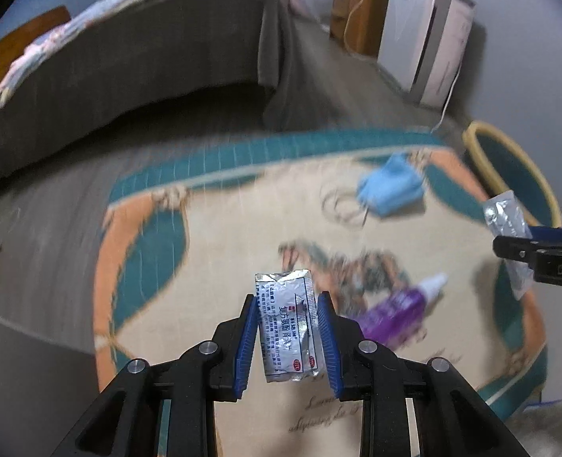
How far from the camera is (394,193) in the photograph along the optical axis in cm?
23.9

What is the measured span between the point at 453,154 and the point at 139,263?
0.454 metres

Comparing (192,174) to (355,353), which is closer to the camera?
(355,353)

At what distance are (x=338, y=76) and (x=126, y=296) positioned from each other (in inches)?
46.14

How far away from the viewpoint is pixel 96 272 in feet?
0.690

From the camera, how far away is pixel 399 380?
2.11 inches

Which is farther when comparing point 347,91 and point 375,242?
point 347,91

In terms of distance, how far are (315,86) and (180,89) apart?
554 millimetres

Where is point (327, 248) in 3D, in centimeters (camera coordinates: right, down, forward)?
(4.4, 1.9, 23.1)

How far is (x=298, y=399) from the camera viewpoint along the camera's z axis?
157 mm

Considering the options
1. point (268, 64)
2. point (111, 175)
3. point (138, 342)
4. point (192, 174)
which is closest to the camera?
point (138, 342)

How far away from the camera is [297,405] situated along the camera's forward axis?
154mm

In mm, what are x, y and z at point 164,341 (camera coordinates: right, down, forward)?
(-103, 97, 180)

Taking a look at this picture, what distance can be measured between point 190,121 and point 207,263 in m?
0.706

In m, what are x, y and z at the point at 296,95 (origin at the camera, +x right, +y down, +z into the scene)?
(0.047, -0.456, 0.748)

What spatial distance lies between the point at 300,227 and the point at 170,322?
15.4 centimetres

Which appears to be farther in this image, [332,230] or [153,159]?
[153,159]

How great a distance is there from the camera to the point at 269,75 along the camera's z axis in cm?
55.3

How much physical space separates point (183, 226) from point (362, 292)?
18.9 cm

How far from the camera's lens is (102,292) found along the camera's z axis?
19.9 centimetres

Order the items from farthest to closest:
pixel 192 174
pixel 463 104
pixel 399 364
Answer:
pixel 463 104 → pixel 192 174 → pixel 399 364

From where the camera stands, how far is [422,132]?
0.325 metres

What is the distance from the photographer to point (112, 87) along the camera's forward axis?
542mm
